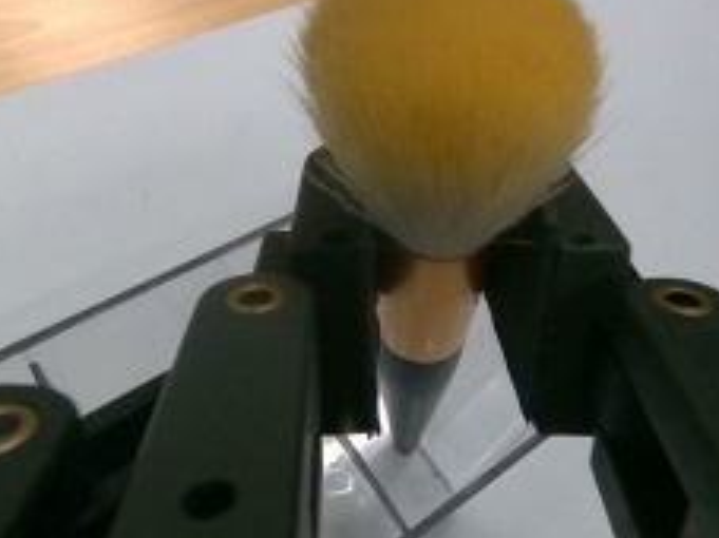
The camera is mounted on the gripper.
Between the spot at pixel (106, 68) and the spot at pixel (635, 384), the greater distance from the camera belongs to the spot at pixel (106, 68).
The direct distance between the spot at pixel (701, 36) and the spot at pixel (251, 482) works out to 38 cm.
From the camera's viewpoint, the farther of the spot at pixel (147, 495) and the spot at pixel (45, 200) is the spot at pixel (45, 200).
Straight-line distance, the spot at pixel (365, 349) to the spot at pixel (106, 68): 24 cm.
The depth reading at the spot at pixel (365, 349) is 9 cm.
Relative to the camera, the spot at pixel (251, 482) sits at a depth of 6 cm.
